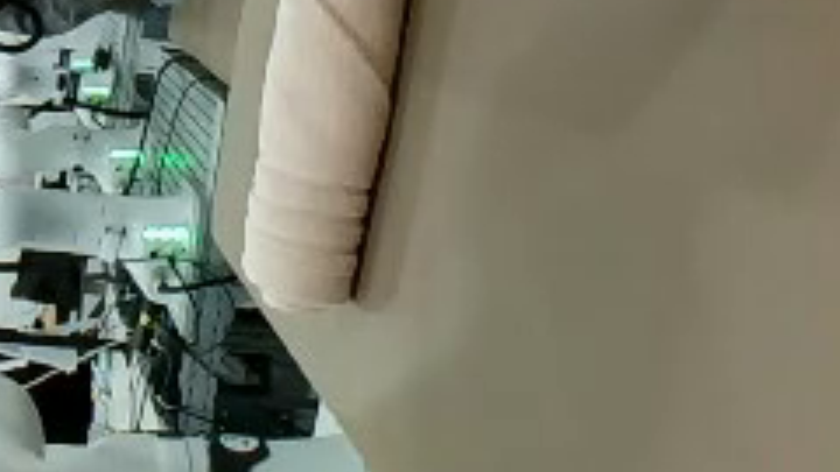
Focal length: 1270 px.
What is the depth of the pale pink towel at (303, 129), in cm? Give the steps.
True size ≈ 7.5 cm
Endpoints: (260, 124), (385, 140)
Size in pixels = sqrt((385 - 260)^2 + (140 - 124)^2) = 126 px
Depth = focal length * true size / size in pixels = 1270 * 7.5 / 126 = 75.6 cm
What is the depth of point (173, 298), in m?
2.36
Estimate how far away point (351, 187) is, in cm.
75.3
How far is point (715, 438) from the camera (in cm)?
40.3
